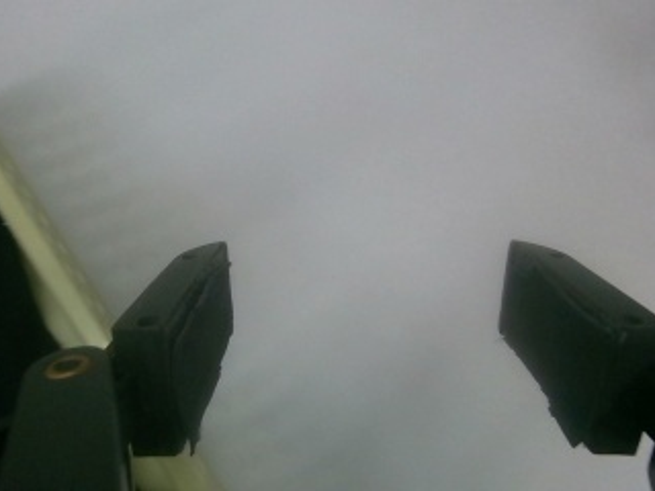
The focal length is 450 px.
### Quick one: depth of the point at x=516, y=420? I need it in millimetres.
221 millimetres

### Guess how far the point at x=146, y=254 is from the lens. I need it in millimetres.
209 millimetres

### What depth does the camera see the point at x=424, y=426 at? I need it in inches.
8.3 inches

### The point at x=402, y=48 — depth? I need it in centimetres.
27.2 centimetres

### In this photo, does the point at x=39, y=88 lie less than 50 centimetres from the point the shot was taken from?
yes

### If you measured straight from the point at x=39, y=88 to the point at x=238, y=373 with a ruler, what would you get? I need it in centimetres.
17.4 centimetres

